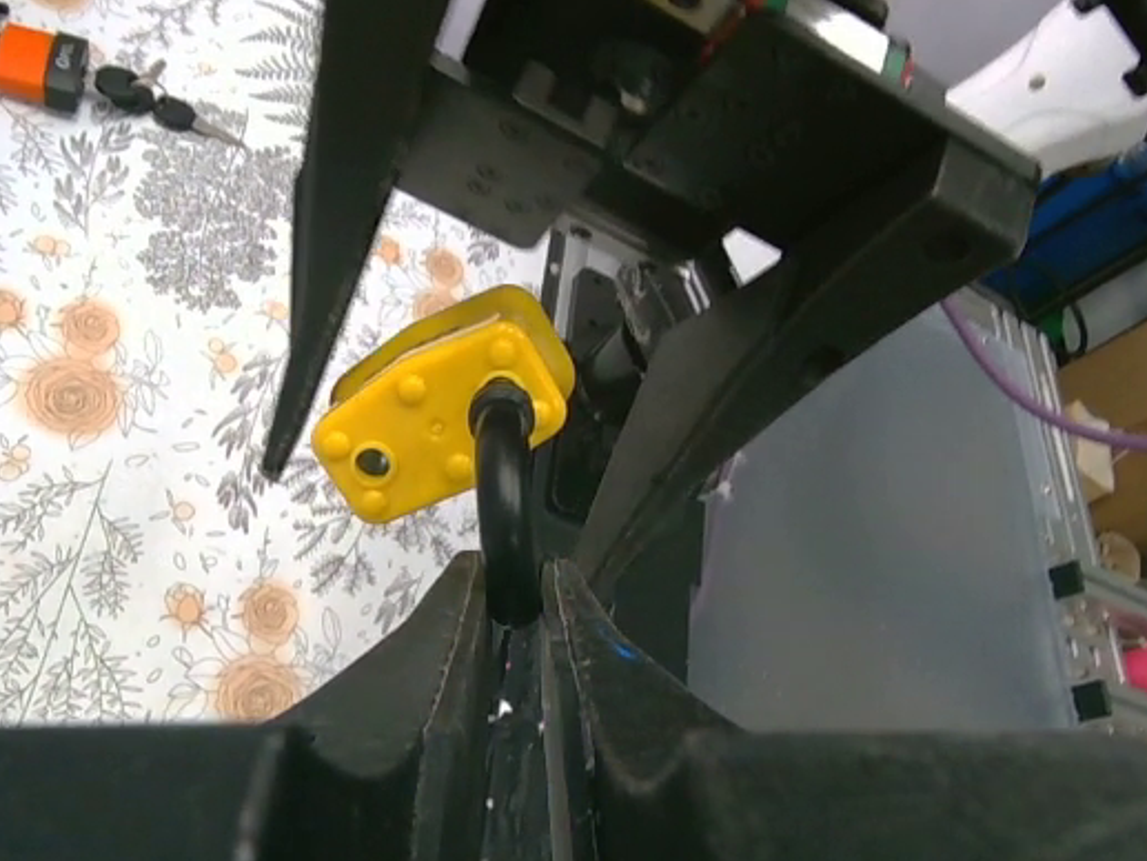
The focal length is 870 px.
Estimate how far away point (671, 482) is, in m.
0.187
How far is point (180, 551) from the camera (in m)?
0.411
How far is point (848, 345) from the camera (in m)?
0.168
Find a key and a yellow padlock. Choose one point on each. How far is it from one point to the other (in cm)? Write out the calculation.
Key: at (174, 112), depth ~ 51.0 cm
Yellow padlock: at (391, 440), depth ~ 15.3 cm
Difference across the image ~ 27.6 cm
Depth difference = 51.0 - 15.3 = 35.7 cm
Straight-line distance = sqrt(difference across the image**2 + depth difference**2) = sqrt(27.6**2 + 35.7**2) = 45.1 cm
